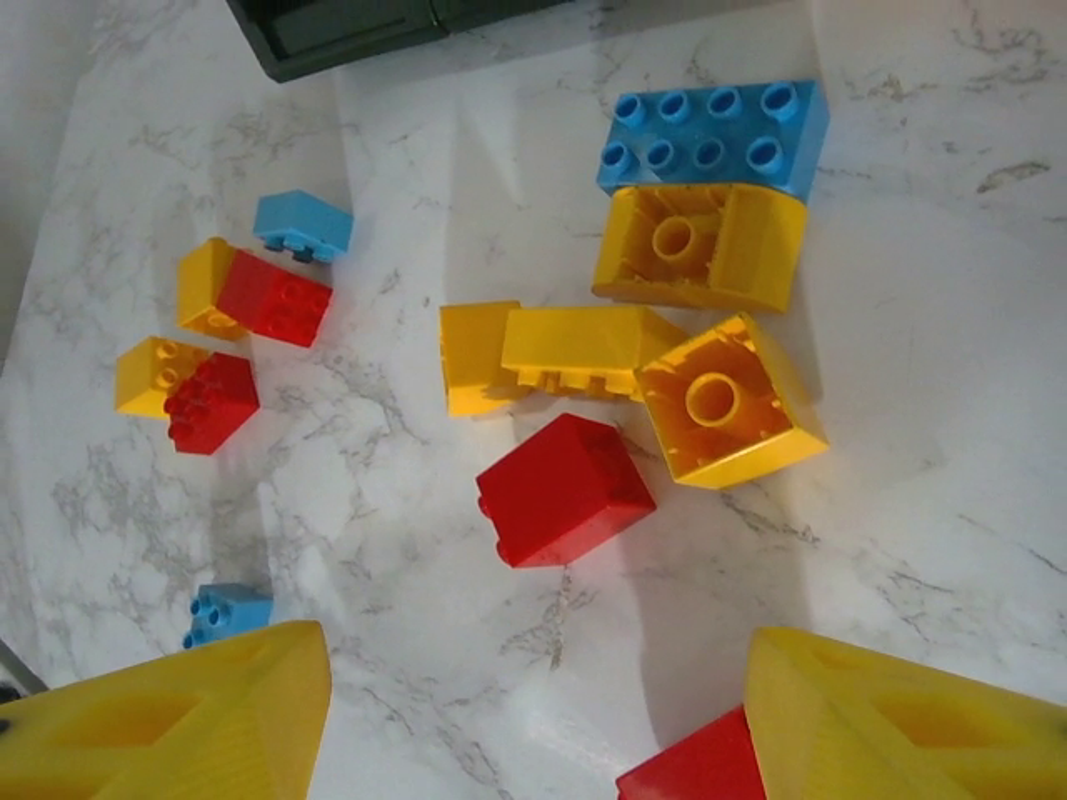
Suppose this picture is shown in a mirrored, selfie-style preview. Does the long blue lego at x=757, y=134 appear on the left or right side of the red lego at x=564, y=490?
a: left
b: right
a: left
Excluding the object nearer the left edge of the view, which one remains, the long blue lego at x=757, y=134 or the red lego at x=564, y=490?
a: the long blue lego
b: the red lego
a: the long blue lego
